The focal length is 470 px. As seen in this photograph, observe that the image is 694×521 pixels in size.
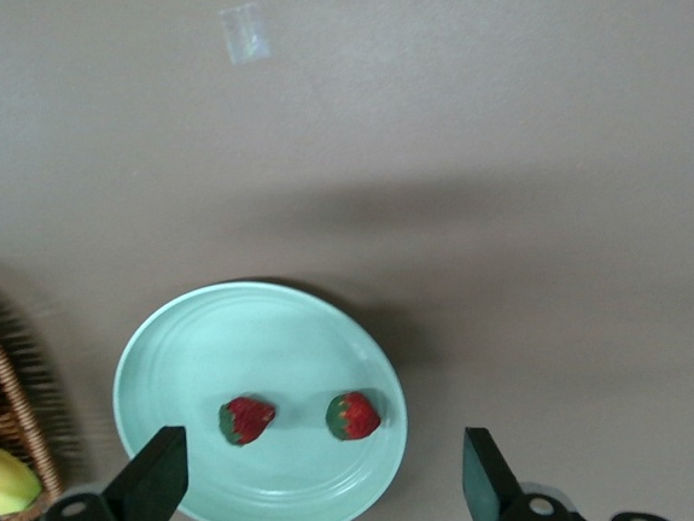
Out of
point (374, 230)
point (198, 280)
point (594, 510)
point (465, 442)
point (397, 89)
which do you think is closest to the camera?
point (465, 442)

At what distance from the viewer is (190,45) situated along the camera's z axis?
270 mm

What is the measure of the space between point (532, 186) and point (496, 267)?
0.175 feet

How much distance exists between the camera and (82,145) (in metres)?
0.294

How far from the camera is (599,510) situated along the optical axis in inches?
13.13

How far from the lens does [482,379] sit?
0.314m

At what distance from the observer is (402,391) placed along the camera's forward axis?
32.2 centimetres

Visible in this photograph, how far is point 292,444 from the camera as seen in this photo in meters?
0.339

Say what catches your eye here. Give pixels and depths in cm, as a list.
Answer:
- mint-green plate (208, 327): 31.8 cm
- wicker basket (15, 390): 31.0 cm

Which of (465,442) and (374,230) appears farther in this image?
(374,230)

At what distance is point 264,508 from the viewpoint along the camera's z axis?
34.7cm

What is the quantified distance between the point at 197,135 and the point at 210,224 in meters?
0.055

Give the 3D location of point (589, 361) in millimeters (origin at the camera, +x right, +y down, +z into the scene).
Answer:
(159, 66, 302)

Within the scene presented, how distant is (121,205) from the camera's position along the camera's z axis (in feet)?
0.994

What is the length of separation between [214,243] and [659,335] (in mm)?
292

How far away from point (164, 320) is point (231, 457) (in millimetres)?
122

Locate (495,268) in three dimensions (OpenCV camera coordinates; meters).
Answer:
(0.093, 0.005, 0.290)

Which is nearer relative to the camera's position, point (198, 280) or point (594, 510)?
point (198, 280)
